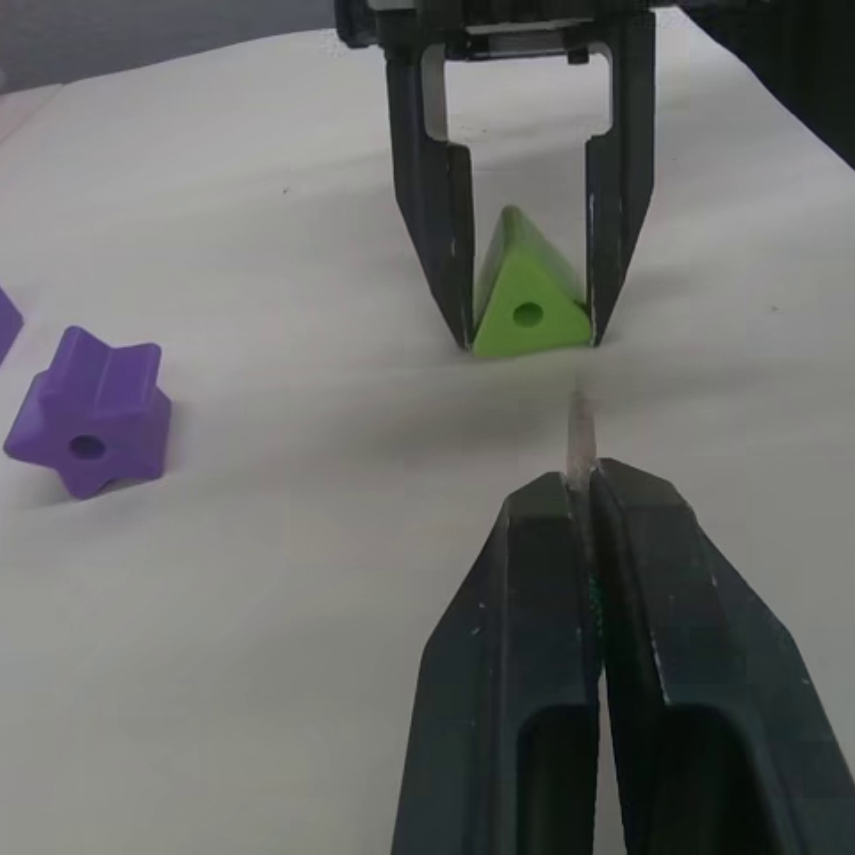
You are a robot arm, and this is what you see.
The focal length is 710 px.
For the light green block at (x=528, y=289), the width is 3 centimetres.
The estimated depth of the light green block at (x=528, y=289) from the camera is 18 centimetres.
